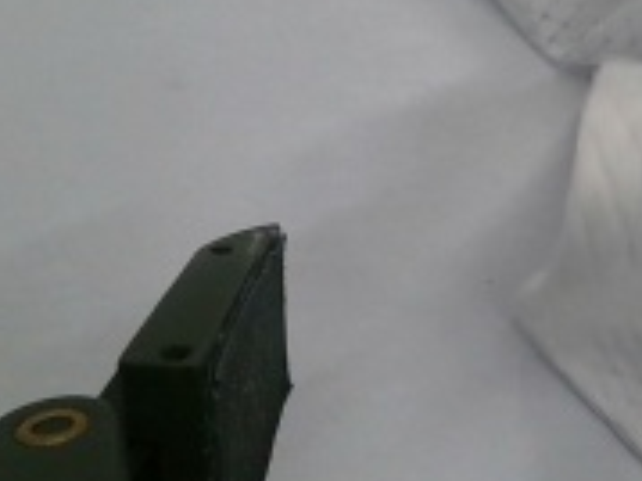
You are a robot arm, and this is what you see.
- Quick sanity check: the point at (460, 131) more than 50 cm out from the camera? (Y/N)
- N
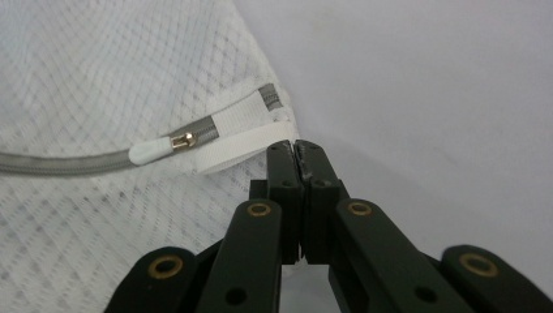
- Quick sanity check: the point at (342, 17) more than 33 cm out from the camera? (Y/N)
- N
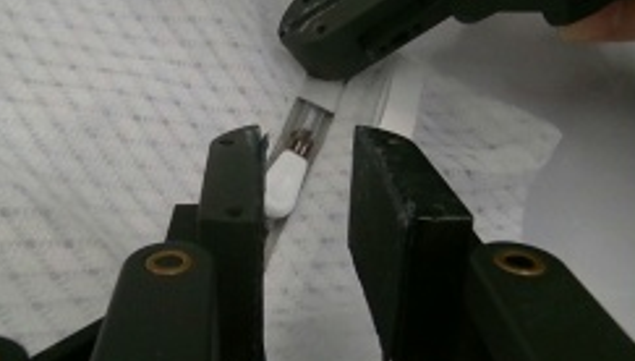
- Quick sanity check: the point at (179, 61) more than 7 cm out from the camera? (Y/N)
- Y
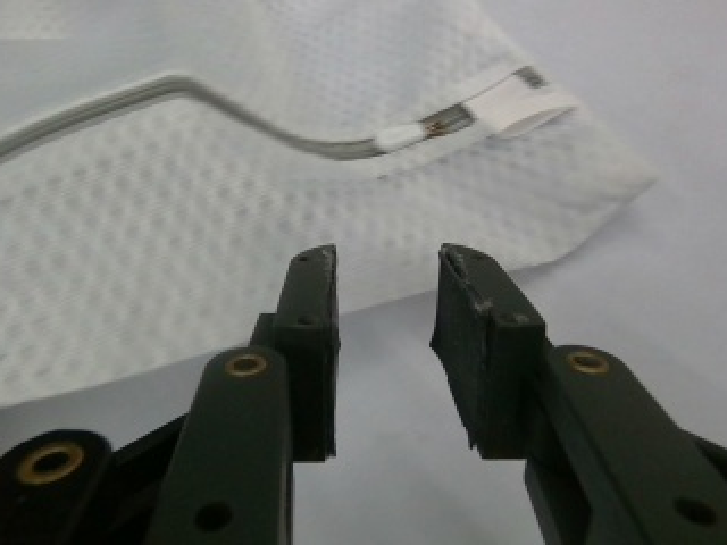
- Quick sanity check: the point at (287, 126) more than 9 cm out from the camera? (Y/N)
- Y
